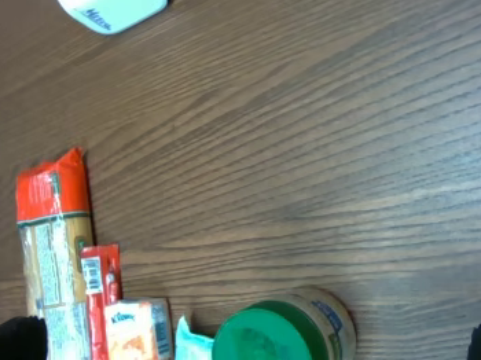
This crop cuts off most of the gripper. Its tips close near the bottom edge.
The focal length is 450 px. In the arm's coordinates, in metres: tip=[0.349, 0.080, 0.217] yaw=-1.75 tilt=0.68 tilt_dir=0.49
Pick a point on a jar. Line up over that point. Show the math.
Jar: at (279, 356)
Spot straight below the gripper: (412, 258)
Error right in the image ≈ -0.060 m
Error up in the image ≈ -0.050 m
Image right, in the arm's axes = (cos(yaw), sin(yaw)) = (cos(-1.75), sin(-1.75)) = (-0.178, -0.984)
Image up, in the arm's axes = (-sin(yaw), cos(yaw)) = (0.984, -0.178)
Move = error right · image right + error up · image up = -0.060 · (-0.178, -0.984) + (-0.050) · (0.984, -0.178) = (-0.039, 0.068) m
Goal = tip + move = (0.349, 0.080) + (-0.039, 0.068) = (0.310, 0.148) m
Distance to move = √((-0.039)² + 0.068²) = 0.078 m
Lined up to begin with (within 0.02 m)? 0.078 ≥ 0.02, so no
